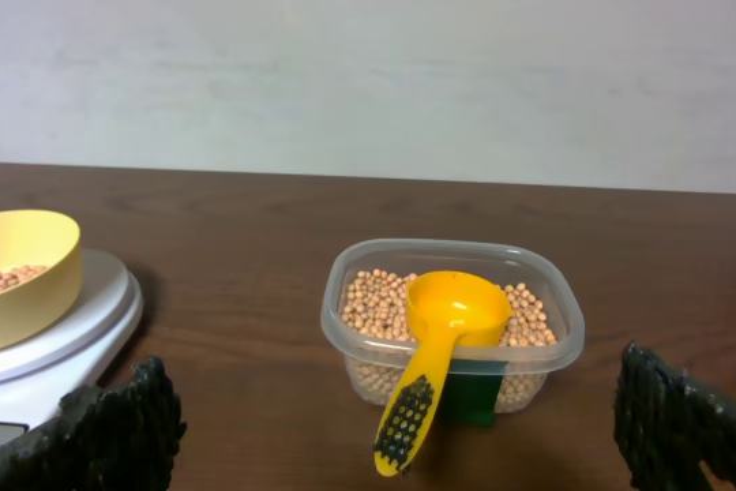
How far does the hand have to reach forward to get level with the bowl at (22, 237)?
A. 22.6 cm
B. 76.1 cm
C. 41.5 cm
A. 22.6 cm
How far sideways must you move the gripper to be aligned with the yellow scoop at (458, 304)?
A. left 4.6 cm
B. right 4.6 cm
B. right 4.6 cm
how far the scale at (12, 381) from gripper fingers
A. 29.3 cm
B. 62.8 cm
A. 29.3 cm
how far left or right do the fingers have to go to be in line with the bowl at (22, 237)
A. right 27.4 cm
B. left 27.4 cm
B. left 27.4 cm
How far from the camera would you say the yellow scoop at (458, 304) is?
A. 28.8 cm
B. 18.7 cm
C. 12.2 cm
A. 28.8 cm
